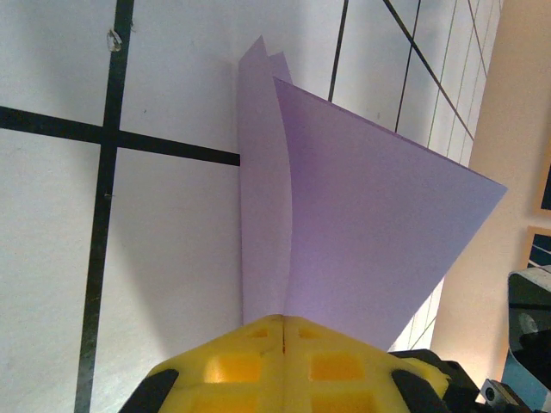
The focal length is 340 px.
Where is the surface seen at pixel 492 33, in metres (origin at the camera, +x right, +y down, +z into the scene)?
(0.330, -0.264, 0.507)

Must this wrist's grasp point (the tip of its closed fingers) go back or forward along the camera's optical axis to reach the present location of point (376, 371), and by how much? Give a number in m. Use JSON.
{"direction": "back", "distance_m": 0.030}

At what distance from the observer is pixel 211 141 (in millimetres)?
104

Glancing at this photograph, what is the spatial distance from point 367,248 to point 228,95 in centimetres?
7.0

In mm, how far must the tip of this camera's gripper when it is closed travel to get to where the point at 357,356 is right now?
29

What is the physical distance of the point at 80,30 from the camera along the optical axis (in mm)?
70

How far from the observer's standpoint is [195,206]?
0.103 meters

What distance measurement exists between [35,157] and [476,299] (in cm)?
68.7

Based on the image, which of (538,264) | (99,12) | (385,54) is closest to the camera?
(99,12)

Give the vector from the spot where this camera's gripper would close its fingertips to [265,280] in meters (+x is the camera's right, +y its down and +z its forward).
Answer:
(-0.004, -0.009, 0.024)

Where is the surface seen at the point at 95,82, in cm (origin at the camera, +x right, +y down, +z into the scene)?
(-3.9, -2.8, 7.4)

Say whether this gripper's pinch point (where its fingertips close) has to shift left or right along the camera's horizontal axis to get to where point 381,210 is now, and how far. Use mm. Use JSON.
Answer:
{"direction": "right", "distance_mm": 36}

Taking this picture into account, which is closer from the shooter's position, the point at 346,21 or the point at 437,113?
the point at 346,21

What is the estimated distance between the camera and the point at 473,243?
0.596 meters

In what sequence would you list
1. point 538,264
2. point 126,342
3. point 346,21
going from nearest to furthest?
point 126,342
point 346,21
point 538,264

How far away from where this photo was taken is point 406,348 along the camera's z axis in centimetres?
41.8

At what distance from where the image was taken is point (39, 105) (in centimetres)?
6.6

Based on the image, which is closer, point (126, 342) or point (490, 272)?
point (126, 342)

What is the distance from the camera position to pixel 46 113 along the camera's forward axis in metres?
0.068

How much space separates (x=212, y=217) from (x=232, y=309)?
0.128 feet

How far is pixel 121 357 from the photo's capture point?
0.303ft

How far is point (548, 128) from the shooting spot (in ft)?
1.782

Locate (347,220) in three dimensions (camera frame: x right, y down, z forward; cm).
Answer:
(2.6, 0.4, 11.9)

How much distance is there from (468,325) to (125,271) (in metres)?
0.672

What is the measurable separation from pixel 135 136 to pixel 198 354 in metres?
0.053

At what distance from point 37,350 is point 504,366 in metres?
0.677
